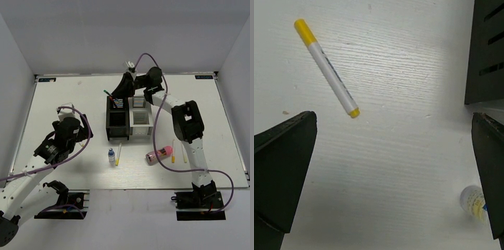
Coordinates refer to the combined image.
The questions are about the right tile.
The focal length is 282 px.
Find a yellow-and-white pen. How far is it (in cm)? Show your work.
Pixel: (327, 68)
Endpoints: (297, 19), (356, 116)
Apparent size = √((356 - 297)² + (116 - 19)²) = 114 px
Physical size ≈ 12.6 cm
Distance from the camera = focal length × physical size / apparent size = 282 × 12.6 / 114 = 31.2 cm
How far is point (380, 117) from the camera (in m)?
0.318
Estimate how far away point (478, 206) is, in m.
0.281
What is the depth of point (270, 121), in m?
0.297
